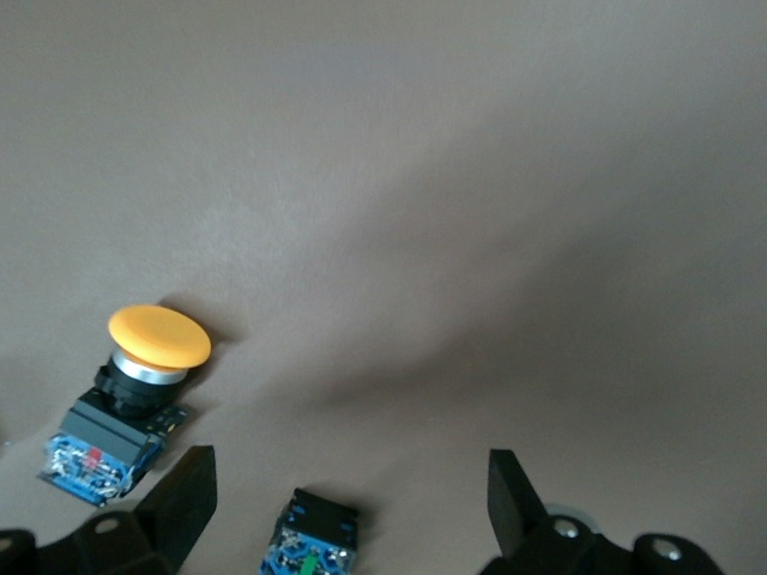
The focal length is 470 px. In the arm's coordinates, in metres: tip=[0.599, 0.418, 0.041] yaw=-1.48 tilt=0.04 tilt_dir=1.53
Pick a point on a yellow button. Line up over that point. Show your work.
Yellow button: at (165, 340)
Where the gripper would land: (365, 411)
Gap right in the image ≈ -0.075 m
Gap up in the image ≈ 0.039 m
Image right, in the arm's axes = (cos(yaw), sin(yaw)) = (cos(-1.48), sin(-1.48)) = (0.091, -0.996)
Image up, in the arm's axes = (-sin(yaw), cos(yaw)) = (0.996, 0.091)
Move = gap right × image right + gap up × image up = -0.075 × (0.091, -0.996) + 0.039 × (0.996, 0.091) = (0.032, 0.078) m
New position = tip + move = (0.599, 0.418) + (0.032, 0.078) = (0.631, 0.496) m
Length of the move = √(0.032² + 0.078²) = 0.084 m
Already lined up (within 0.02 m)? 0.084 ≥ 0.02, so no
